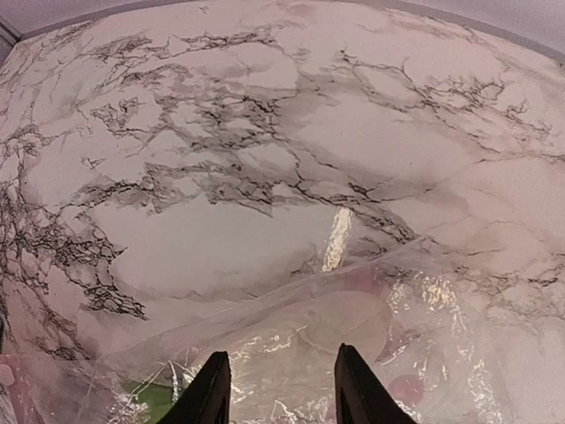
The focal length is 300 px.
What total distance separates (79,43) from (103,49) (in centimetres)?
7.2

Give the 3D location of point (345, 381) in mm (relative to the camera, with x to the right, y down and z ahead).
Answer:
(20, 49, 76)

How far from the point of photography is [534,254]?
16.2 cm

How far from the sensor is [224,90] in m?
0.241

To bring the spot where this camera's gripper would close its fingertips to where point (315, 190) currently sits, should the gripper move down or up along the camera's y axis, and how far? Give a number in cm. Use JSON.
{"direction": "up", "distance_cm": 6.4}

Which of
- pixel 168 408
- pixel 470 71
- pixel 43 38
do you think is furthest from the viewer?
pixel 43 38

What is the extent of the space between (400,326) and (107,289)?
21.9cm

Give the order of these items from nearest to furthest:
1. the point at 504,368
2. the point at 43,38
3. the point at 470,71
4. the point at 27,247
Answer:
the point at 504,368, the point at 470,71, the point at 27,247, the point at 43,38

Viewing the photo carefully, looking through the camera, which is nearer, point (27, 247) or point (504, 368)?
point (504, 368)

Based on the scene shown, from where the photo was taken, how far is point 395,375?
164 millimetres

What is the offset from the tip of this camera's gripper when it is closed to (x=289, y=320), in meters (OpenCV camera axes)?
(0.006, 0.019, 0.092)

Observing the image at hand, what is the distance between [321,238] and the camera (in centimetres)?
19.6

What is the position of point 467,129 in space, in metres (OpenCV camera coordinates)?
(0.146, -0.061, 0.195)

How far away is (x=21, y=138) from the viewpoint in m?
0.294

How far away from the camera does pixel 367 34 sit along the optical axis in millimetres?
232

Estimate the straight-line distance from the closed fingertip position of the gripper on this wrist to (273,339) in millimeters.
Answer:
96

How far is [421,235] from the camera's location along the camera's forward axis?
18.4cm

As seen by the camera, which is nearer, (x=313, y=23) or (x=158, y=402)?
(x=158, y=402)

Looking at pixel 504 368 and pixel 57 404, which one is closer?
pixel 504 368

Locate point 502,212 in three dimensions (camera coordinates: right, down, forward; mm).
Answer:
(161, 2, 175)

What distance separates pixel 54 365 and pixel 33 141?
10.15 inches

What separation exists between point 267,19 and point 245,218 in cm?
19.6

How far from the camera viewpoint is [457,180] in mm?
187

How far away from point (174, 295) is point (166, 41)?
25.3 cm

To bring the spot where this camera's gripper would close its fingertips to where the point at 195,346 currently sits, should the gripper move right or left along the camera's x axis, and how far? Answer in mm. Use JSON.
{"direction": "left", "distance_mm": 58}

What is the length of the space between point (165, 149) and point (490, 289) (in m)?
0.266

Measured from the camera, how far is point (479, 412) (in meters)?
0.143
